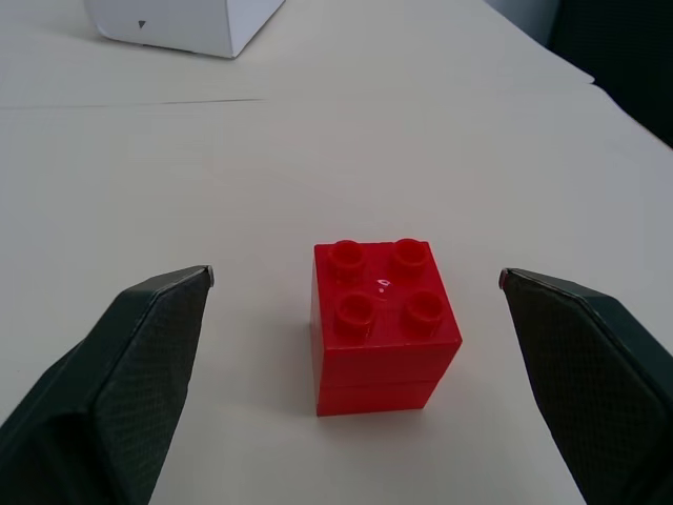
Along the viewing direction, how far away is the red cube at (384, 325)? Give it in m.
0.100m.

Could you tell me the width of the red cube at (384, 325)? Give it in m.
0.034m.

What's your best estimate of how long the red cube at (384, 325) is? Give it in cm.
4.8cm.

